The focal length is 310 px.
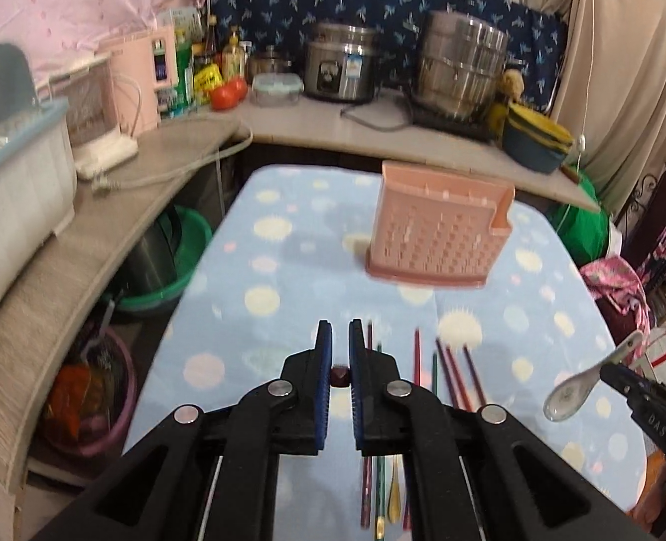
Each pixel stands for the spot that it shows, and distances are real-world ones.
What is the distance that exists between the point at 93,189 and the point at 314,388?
0.498 metres

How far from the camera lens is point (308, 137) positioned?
0.655m

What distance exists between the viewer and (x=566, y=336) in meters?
0.364

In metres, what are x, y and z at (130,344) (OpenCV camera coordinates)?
(-0.457, 0.175, 0.570)

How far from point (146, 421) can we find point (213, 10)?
137.4 centimetres

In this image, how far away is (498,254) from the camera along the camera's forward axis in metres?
0.384

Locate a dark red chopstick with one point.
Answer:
(339, 375)

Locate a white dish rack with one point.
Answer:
(1, 175)

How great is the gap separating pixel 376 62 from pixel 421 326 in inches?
33.20

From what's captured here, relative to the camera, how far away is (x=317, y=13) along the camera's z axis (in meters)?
0.847

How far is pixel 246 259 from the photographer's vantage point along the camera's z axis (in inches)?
16.81

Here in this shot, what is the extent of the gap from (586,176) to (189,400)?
61.74 inches

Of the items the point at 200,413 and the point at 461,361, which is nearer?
the point at 200,413

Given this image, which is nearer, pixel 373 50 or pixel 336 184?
pixel 336 184

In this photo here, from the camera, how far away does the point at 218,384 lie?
0.296m

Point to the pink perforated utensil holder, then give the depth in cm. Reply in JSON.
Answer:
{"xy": [437, 237], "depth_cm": 36.2}

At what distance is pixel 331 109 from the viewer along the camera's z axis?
822mm

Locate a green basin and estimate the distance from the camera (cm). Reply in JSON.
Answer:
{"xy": [180, 265], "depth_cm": 71.9}

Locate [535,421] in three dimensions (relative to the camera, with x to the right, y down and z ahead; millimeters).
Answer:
(241, 188, 277)

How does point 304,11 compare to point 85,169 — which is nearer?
point 85,169

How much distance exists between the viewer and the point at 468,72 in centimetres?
65.0

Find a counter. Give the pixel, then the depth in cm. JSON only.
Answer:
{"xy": [90, 225], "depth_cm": 34.2}
